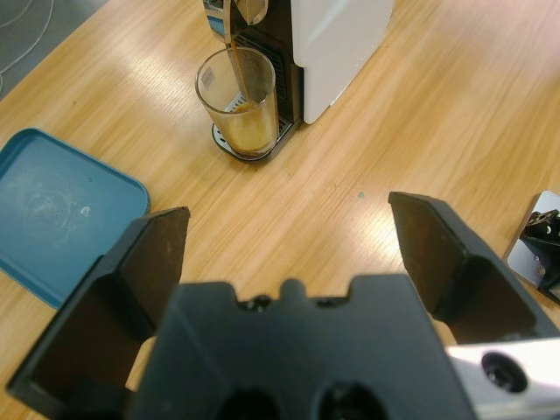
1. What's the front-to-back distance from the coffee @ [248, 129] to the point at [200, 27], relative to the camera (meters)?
approx. 0.136 metres
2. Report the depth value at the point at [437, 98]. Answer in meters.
approx. 0.342 metres
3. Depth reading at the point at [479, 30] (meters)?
approx. 0.366 metres
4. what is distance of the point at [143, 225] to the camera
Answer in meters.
approx. 0.090 metres
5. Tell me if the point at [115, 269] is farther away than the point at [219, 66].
no
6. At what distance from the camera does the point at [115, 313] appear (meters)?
approx. 0.075 metres
